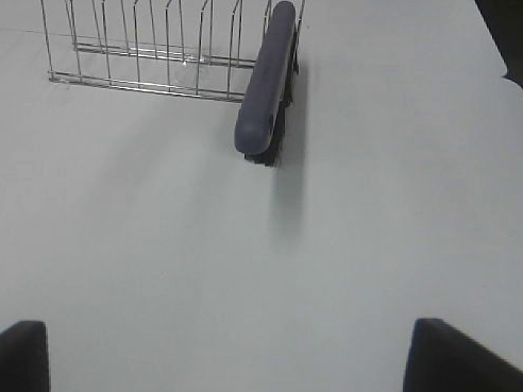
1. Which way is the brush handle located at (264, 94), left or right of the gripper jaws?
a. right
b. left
a
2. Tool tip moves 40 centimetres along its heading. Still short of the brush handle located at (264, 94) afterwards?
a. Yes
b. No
b
